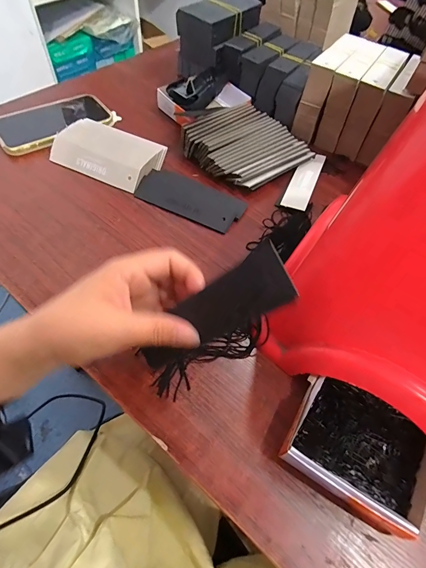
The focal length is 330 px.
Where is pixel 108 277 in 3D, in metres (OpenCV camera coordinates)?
(-0.066, -0.004, 0.211)

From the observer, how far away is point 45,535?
0.349 metres

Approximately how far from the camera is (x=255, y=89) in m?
0.510

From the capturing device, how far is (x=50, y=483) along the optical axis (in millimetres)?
417

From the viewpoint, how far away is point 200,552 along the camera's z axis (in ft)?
1.235

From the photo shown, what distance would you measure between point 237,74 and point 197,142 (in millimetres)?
170

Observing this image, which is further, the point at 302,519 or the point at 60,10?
the point at 60,10

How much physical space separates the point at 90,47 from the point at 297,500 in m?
1.618

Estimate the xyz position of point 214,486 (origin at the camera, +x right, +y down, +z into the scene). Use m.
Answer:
(0.001, 0.154, 0.253)

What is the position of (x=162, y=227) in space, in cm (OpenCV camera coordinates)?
(-6.0, -6.8, 39.4)

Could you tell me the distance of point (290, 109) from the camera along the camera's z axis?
48.5cm

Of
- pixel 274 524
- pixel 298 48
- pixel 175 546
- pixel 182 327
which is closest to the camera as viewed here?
pixel 182 327

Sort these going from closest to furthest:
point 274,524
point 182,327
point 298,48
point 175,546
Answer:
point 182,327 < point 274,524 < point 175,546 < point 298,48

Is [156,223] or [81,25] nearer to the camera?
[156,223]

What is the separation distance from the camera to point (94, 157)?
419 mm

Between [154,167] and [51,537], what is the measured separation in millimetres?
435

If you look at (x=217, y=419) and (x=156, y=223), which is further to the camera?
(x=156, y=223)

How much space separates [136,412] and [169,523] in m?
0.217

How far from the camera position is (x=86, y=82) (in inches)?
21.15

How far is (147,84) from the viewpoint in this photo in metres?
0.570

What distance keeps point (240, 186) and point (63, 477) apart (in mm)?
440

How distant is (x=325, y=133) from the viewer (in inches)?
19.01

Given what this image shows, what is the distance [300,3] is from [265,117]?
1.080 ft
